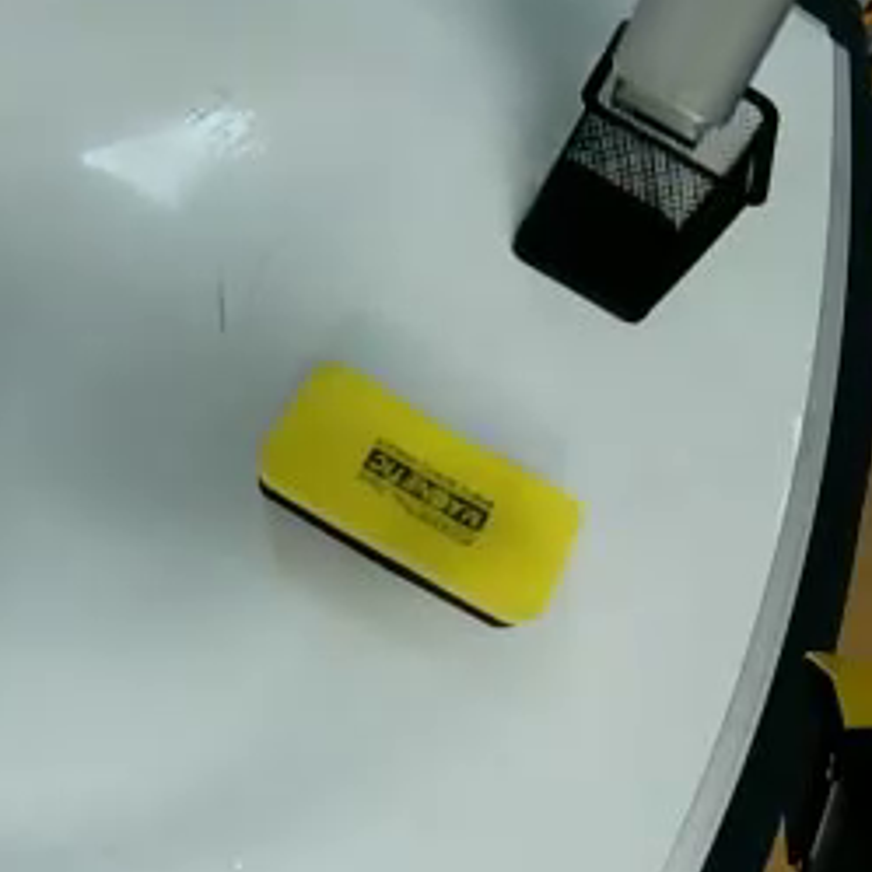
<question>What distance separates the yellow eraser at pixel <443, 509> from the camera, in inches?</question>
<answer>9.5</answer>
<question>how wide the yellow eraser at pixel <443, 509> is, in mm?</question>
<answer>51</answer>
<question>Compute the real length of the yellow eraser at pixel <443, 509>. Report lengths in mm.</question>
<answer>107</answer>
